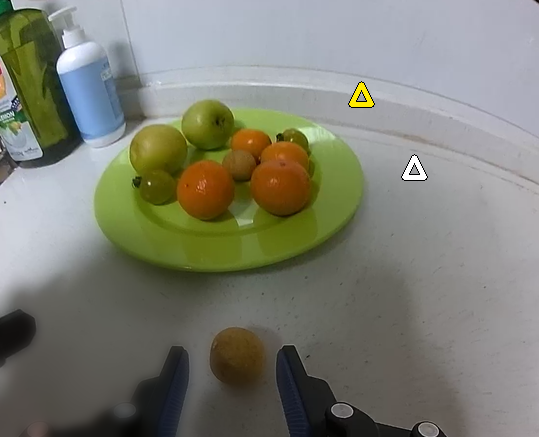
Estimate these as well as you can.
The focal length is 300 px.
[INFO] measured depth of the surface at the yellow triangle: 31.4 cm
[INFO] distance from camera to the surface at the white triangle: 28.5 cm
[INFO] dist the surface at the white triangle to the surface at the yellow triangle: 10.1 cm
